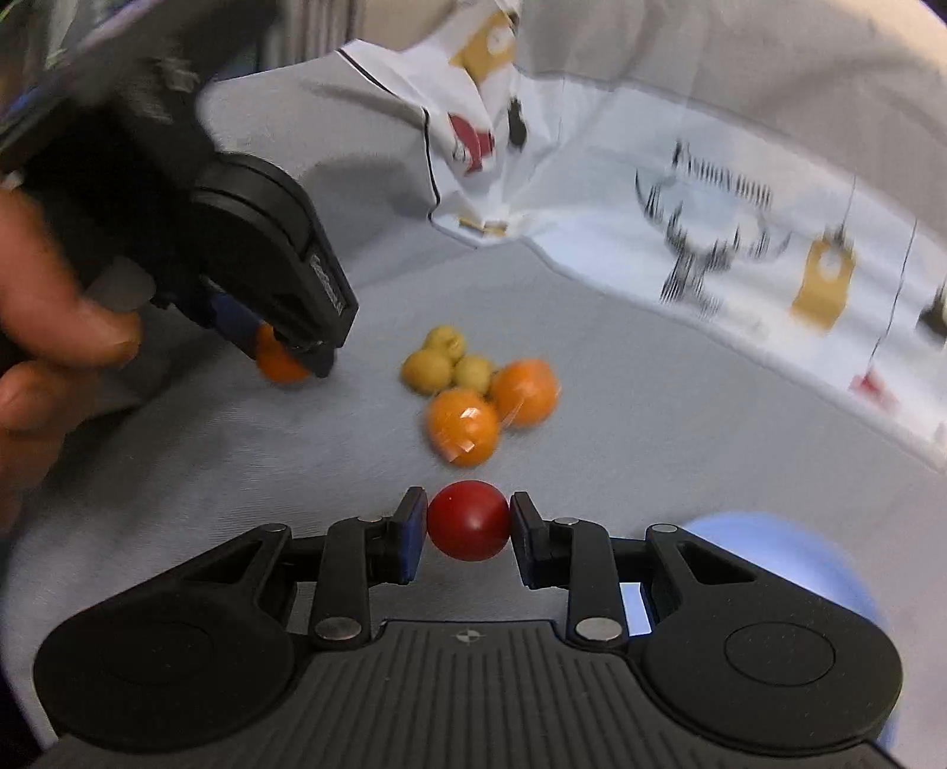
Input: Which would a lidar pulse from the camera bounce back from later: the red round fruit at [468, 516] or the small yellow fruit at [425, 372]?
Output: The small yellow fruit.
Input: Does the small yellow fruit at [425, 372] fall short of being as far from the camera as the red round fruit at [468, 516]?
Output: No.
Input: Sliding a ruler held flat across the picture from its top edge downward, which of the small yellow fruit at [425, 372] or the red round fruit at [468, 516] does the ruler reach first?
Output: The small yellow fruit.
